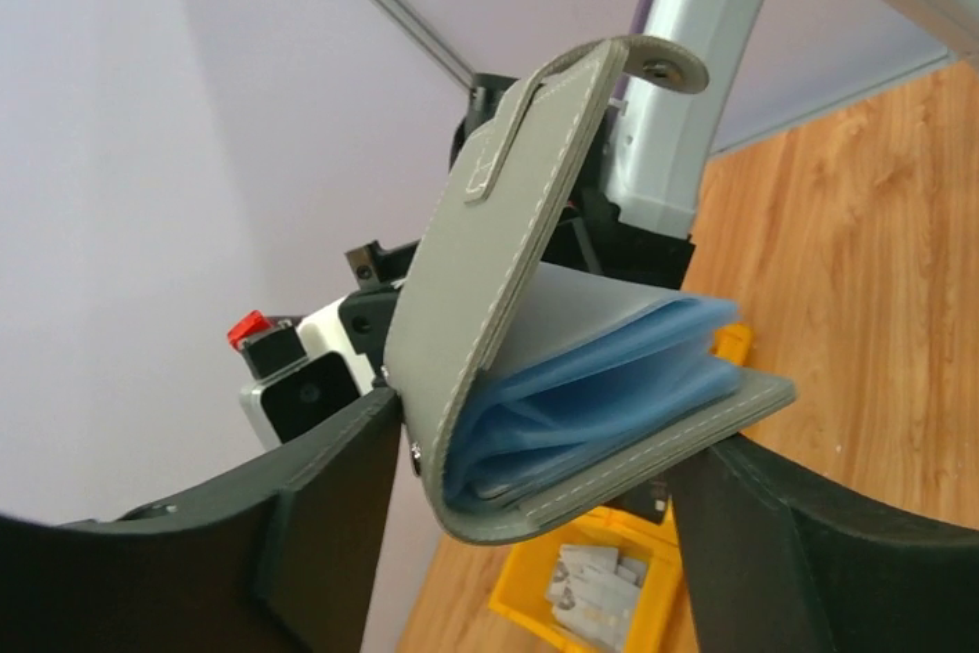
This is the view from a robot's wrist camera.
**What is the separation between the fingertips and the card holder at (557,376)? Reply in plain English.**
Distance from the claw tips to the card holder at (557,376) is estimated at 4.4 cm.

